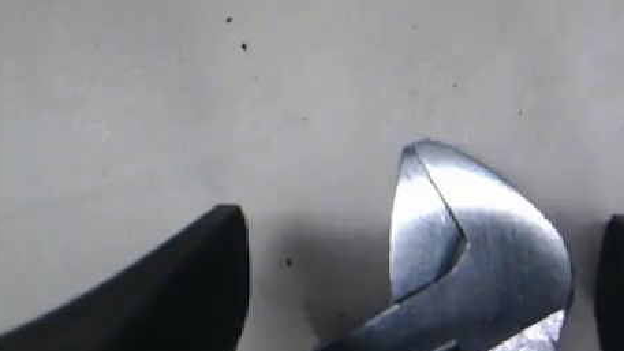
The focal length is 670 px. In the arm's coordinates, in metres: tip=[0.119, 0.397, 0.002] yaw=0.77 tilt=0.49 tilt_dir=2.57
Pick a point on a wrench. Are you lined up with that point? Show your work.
Wrench: pixel (479, 305)
Where the gripper would land: (415, 280)
Error right in the image ≈ 0.012 m
Error up in the image ≈ -0.003 m
Image right, in the arm's axes = (cos(yaw), sin(yaw)) = (cos(0.77), sin(0.77)) = (0.718, 0.696)
Image up, in the arm's axes = (-sin(yaw), cos(yaw)) = (-0.696, 0.718)
Move = error right * image right + error up * image up = 0.012 * (0.718, 0.696) + (-0.003) * (-0.696, 0.718) = (0.011, 0.006) m
Goal = tip + move = (0.119, 0.397) + (0.011, 0.006) = (0.130, 0.403) m
Length of the move = sqrt(0.011^2 + 0.006^2) = 0.013 m
Lined up (within 0.02 m)? 0.013 < 0.02, so yes
